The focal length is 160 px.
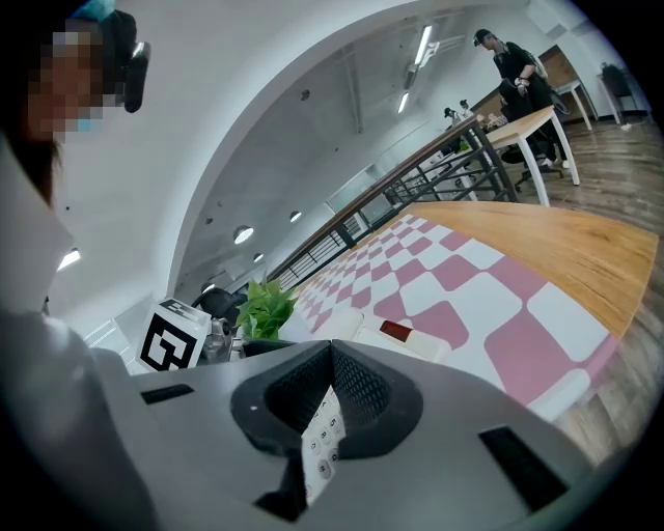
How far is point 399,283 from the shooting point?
0.32m

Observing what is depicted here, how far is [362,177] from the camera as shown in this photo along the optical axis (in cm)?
594.8

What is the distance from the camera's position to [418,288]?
0.27 m

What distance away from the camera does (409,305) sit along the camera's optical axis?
252 millimetres

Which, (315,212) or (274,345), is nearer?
(274,345)

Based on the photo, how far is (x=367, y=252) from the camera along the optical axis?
0.69 metres

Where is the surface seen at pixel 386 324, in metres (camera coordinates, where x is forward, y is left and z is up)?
(0.154, -0.058, -0.063)

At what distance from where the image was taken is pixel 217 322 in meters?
0.16

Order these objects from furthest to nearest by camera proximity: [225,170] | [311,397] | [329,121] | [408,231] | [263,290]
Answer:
[329,121] → [225,170] → [408,231] → [263,290] → [311,397]

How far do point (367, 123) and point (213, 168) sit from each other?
5.78m

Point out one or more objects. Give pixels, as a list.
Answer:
- keypad [324, 441]

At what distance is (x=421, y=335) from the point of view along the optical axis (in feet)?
0.38

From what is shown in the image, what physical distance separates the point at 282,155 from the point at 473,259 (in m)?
4.76

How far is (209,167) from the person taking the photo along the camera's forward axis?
1.09m

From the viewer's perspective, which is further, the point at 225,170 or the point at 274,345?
the point at 225,170

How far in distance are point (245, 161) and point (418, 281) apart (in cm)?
419.1

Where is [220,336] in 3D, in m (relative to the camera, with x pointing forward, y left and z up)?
(0.152, 0.131, -0.086)

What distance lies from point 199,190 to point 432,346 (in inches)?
77.99
